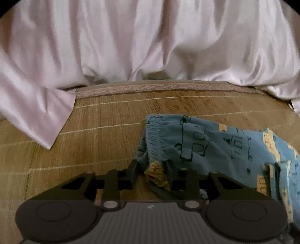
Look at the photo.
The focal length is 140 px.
**In this picture, how far from the camera is the pants at column 206, row 142?
(A) 131 mm
(B) 191 mm
(C) 276 mm**
(B)

**If I'm looking through this camera, how far away is the mat at column 97, row 135?
(A) 48 mm
(B) 102 mm
(C) 217 mm
(D) 462 mm**
(C)

**distance from camera to the spot at column 208, row 75?
(A) 663 mm
(B) 394 mm**
(B)

**What depth does the camera see the spot at column 126, row 128 at?
(A) 112 mm
(B) 26 mm
(C) 231 mm
(D) 55 mm**
(C)

**Let me know the depth of the spot at column 168, row 228.
(A) 43 mm
(B) 23 mm**
(A)

**Judging from the image, how far is the pants at column 206, row 142 from the mat at column 97, row 135?
(A) 334 mm
(B) 171 mm**
(B)

**Which is closest to the camera between the spot at column 146, row 107 and the spot at column 161, row 86?
(A) the spot at column 161, row 86
(B) the spot at column 146, row 107**
(B)

